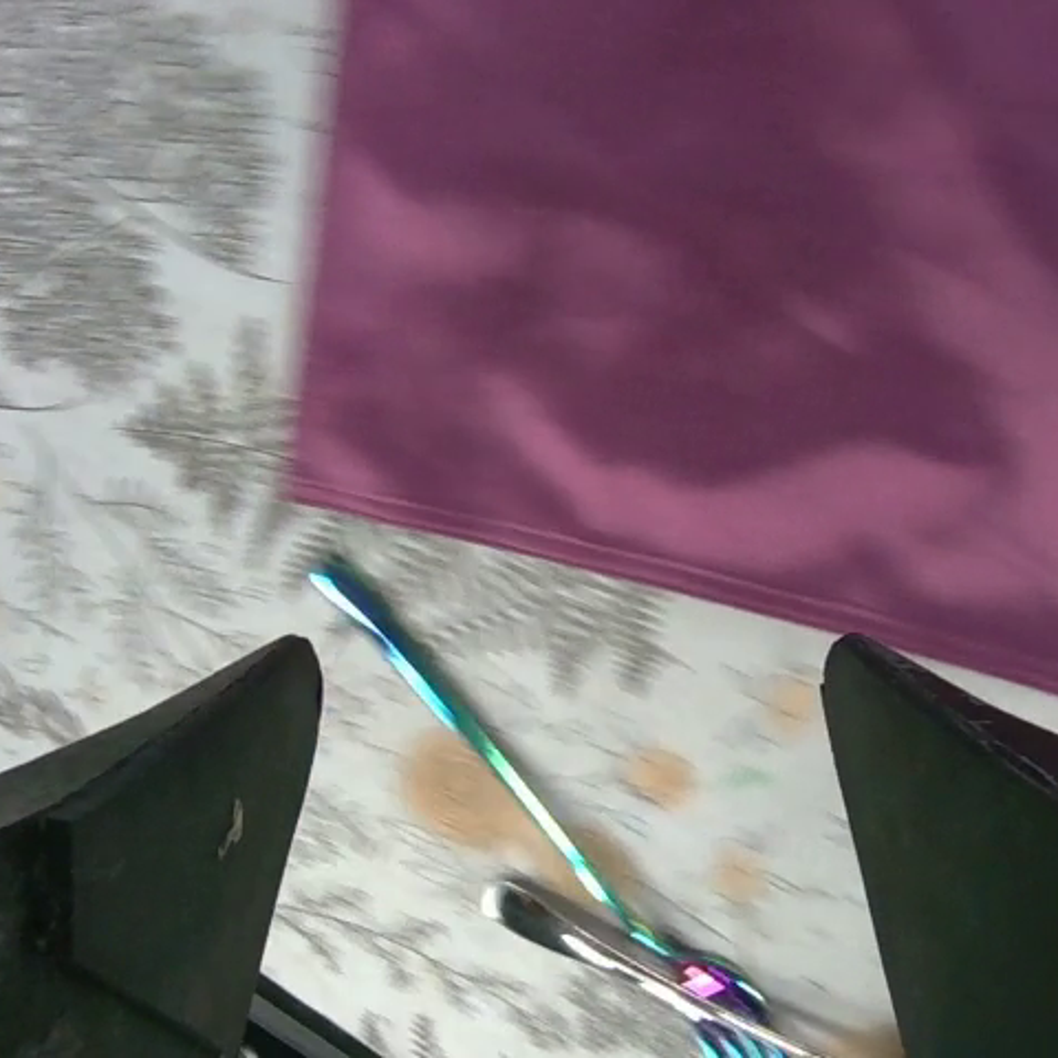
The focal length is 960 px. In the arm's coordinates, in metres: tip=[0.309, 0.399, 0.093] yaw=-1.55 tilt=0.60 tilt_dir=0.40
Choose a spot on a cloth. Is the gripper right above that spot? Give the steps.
Cloth: at (913, 320)
Spot straight below the gripper: (661, 504)
Gap right in the image ≈ 0.054 m
Gap up in the image ≈ 0.044 m
Image right, in the arm's axes = (cos(yaw), sin(yaw)) = (cos(-1.55), sin(-1.55)) = (0.021, -1.000)
Image up, in the arm's axes = (-sin(yaw), cos(yaw)) = (1.000, 0.021)
Move = gap right × image right + gap up × image up = 0.054 × (0.021, -1.000) + 0.044 × (1.000, 0.021) = (0.045, -0.053) m
Goal = tip + move = (0.309, 0.399) + (0.045, -0.053) = (0.354, 0.346) m
Length of the move = √(0.045² + (-0.053)²) = 0.070 m
Lined up (within 0.02 m)? 0.070 ≥ 0.02, so no
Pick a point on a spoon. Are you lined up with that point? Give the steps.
Spoon: at (713, 979)
Spot straight below the gripper: (661, 504)
Gap right in the image ≈ 0.018 m
Gap up in the image ≈ -0.142 m
Image right, in the arm's axes = (cos(yaw), sin(yaw)) = (cos(-1.55), sin(-1.55)) = (0.021, -1.000)
Image up, in the arm's axes = (-sin(yaw), cos(yaw)) = (1.000, 0.021)
Move = gap right × image right + gap up × image up = 0.018 × (0.021, -1.000) + (-0.142) × (1.000, 0.021) = (-0.142, -0.021) m
Goal = tip + move = (0.309, 0.399) + (-0.142, -0.021) = (0.167, 0.378) m
Length of the move = √((-0.142)² + (-0.021)²) = 0.144 m
Lined up (within 0.02 m)? 0.144 ≥ 0.02, so no
